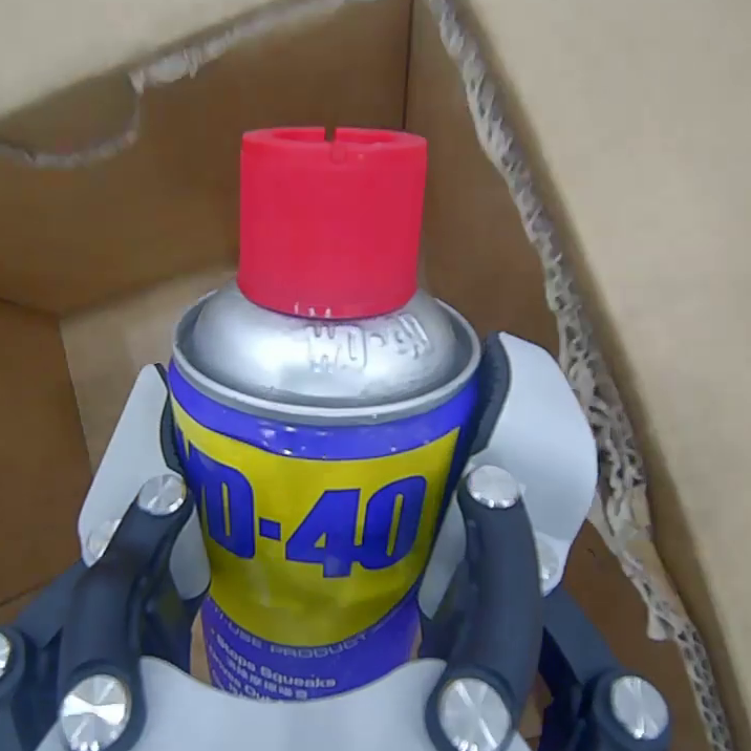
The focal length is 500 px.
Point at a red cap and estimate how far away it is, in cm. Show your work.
Position in the image: (328, 218)
Endpoints: (238, 219), (421, 226)
Size in the image = sqrt((421 - 238)^2 + (226 - 219)^2) = 183 px
Real size: about 3.1 cm
Distance from the camera = focal length * real size / size in the image = 500 * 3.1 / 183 = 8.5 cm
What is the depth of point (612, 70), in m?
0.112
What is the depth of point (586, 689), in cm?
6.9
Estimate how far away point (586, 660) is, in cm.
7.3
